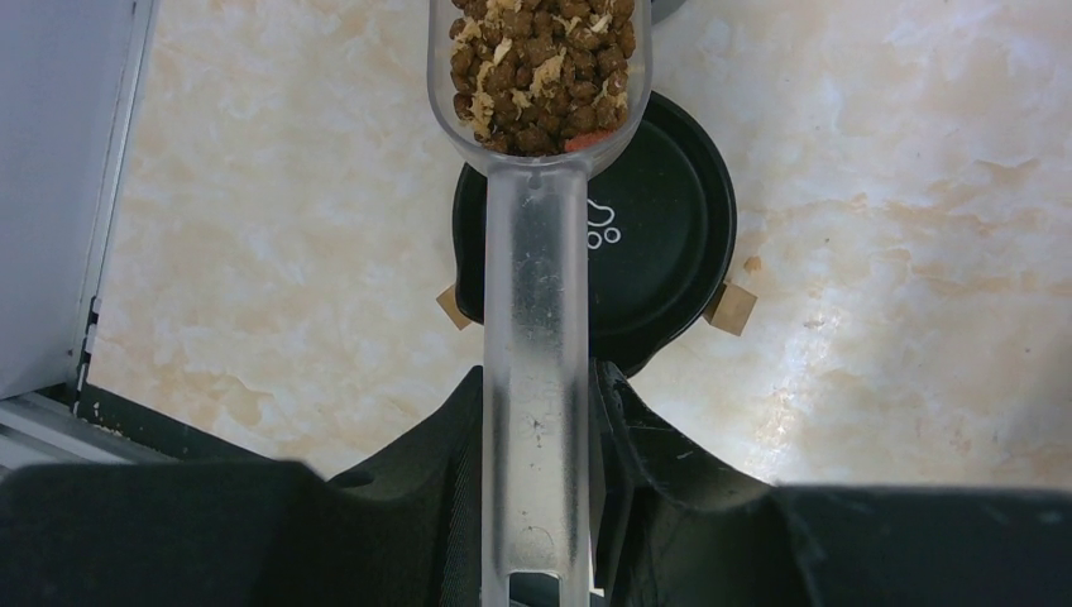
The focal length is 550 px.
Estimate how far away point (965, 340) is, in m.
0.28
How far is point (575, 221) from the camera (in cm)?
12.7
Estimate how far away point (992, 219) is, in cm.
27.4
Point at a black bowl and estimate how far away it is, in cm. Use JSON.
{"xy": [660, 196], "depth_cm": 26.6}
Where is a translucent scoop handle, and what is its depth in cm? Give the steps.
Location: (534, 502)
Edges: (535, 571), (536, 168)
Size in pixels = √((536 − 535)² + (571 − 168)²) = 403 px
Physical size ≈ 8.9 cm
Depth = focal length × physical size / size in pixels = 550 × 8.9 / 403 = 12.1 cm
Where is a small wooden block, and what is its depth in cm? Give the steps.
Location: (727, 312)
Edges: (720, 328), (739, 288)
Size in pixels = √((739 − 720)² + (328 − 288)²) = 44 px
Physical size ≈ 2.0 cm
Depth = focal length × physical size / size in pixels = 550 × 2.0 / 44 = 25.0 cm
